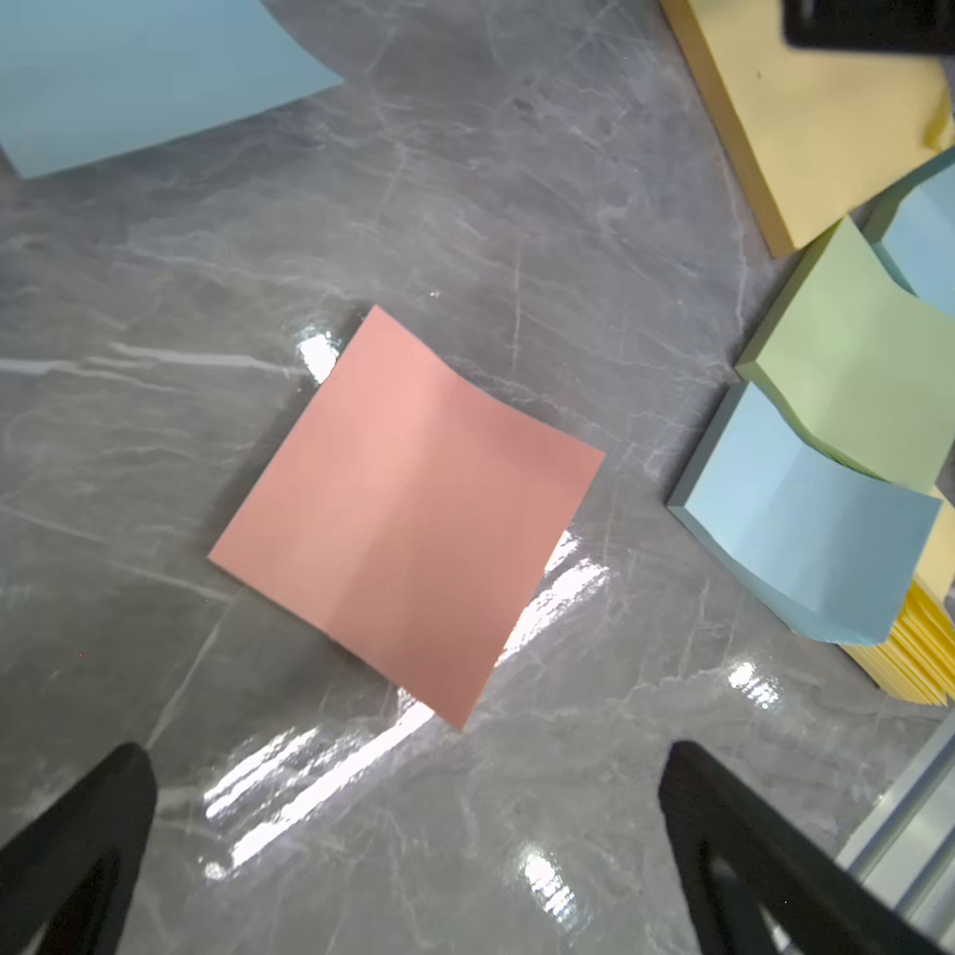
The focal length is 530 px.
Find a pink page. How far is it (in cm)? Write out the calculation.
Location: (404, 515)
Endpoints: (289, 434), (534, 593)
Apparent size = √((534 − 289)² + (593 − 434)²) = 292 px
Actual size ≈ 7.5 cm
Depth = focal length × actual size ÷ apparent size = 530 × 7.5 ÷ 292 = 13.6 cm
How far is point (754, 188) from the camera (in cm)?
19.7
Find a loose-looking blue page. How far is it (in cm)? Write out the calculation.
Location: (818, 532)
Endpoints: (757, 595), (839, 465)
Apparent size = √((839 − 757)² + (595 − 465)²) = 154 px
Actual size ≈ 5.4 cm
Depth = focal length × actual size ÷ apparent size = 530 × 5.4 ÷ 154 = 18.6 cm
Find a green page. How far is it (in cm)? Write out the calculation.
Location: (866, 366)
Endpoints: (782, 293), (954, 437)
Apparent size = √((954 − 782)² + (437 − 293)²) = 224 px
Actual size ≈ 7.8 cm
Depth = focal length × actual size ÷ apparent size = 530 × 7.8 ÷ 224 = 18.5 cm
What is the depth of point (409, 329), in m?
0.157
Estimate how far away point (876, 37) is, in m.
0.069
